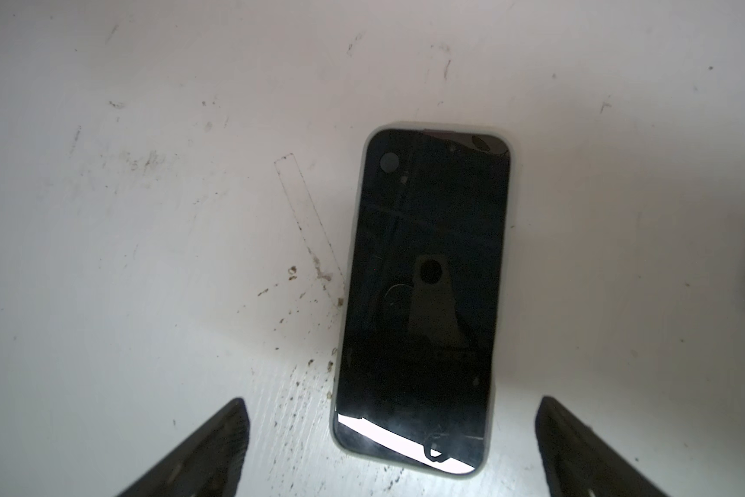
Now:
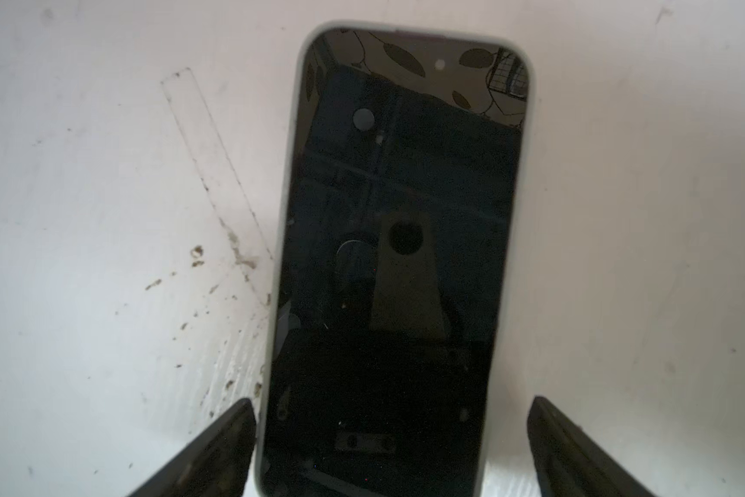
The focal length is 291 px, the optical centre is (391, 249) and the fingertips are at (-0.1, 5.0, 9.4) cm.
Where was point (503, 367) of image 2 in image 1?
[501, 350]
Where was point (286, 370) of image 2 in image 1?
[348, 359]
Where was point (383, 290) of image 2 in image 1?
[416, 309]
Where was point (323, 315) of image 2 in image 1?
[375, 320]
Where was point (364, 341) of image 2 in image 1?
[403, 344]
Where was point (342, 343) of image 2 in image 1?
[387, 344]
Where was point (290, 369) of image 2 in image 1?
[351, 358]
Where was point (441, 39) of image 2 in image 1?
[452, 131]
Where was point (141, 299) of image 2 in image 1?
[255, 302]
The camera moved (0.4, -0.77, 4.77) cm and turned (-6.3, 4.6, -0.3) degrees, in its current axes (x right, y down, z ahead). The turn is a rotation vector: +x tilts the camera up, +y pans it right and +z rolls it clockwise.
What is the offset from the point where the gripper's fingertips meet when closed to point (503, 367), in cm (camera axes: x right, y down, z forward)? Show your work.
In image 1: (501, 350)
Lens distortion: small
Corrected for the turn = (501, 350) rotated by (6.3, -4.6, 0.3) degrees = (472, 314)
Shift in y = 314 − 367 = -53 px
Pixels from centre = 314 − 249 = 65 px
Depth = (focal length × move down − pixels from centre × move ahead) / shift = (291 × (-0.77) − 65 × 4.77) / (-53) = (-224.07 − 310.05) / (-53) = -534.12 / (-53) = 10.1 cm
Right of the camera ≈ 3.9 cm
Down from the camera ≈ 3.8 cm
Offset = (right, down, depth) − fingertips = (3.9, 3.8, 10.1) − (-0.1, 5.0, 9.4) = (4.0, -1.2, 0.7) cm
Between the fingers? maybe
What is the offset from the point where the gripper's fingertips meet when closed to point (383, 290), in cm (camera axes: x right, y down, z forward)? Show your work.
In image 1: (416, 309)
Lens distortion: small, but non-square pixels can throw off triangulation
Estimated depth ≈ 9.3 cm
Right of the camera = (x − centre x) × depth / focal length = (383 − 391) × 9.3 / 291 = -0.3 cm
Down from the camera = (y − centre y) × depth / focal length = (290 − 249) × 9.3 / 291 = 1.3 cm
Offset = (right, down, depth) − fingertips = (-0.3, 1.3, 9.3) − (-0.1, 5.0, 9.4) = (-0.2, -3.7, -0.1) cm
Between the fingers? no
